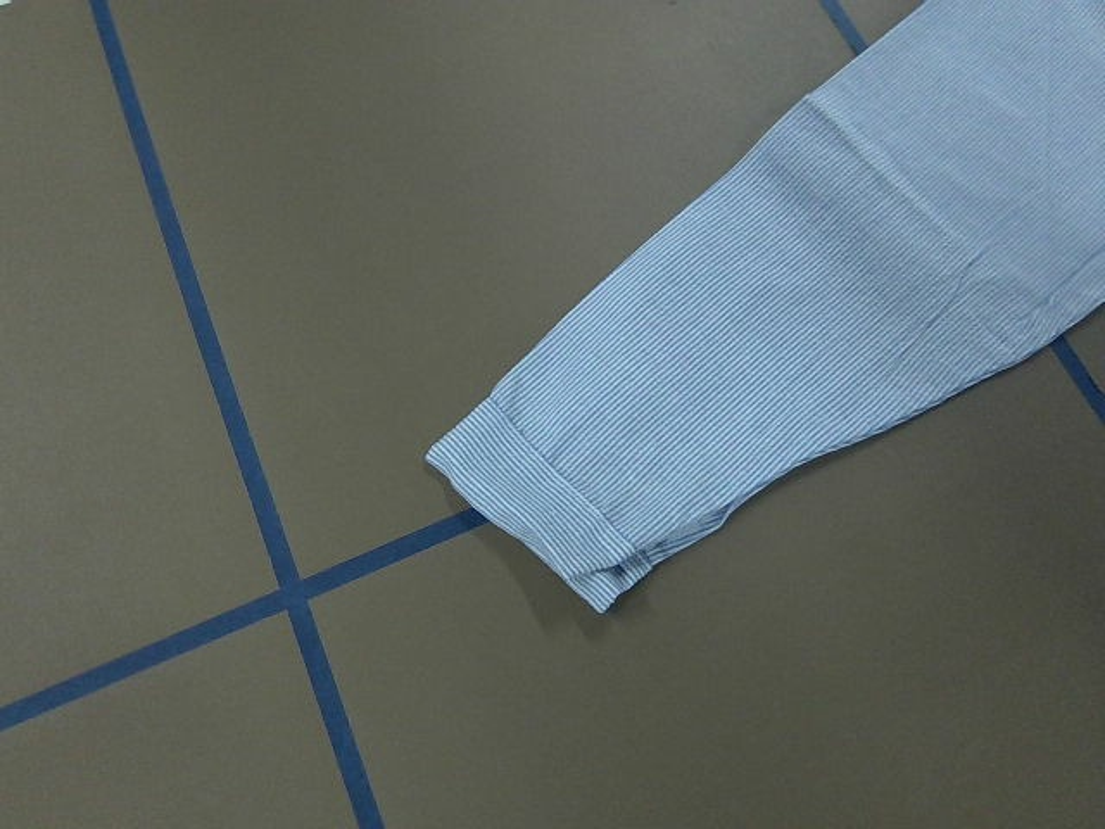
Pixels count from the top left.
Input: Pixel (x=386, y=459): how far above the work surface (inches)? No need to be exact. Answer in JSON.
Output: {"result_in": 0}
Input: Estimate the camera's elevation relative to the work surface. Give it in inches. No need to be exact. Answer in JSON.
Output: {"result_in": 15}
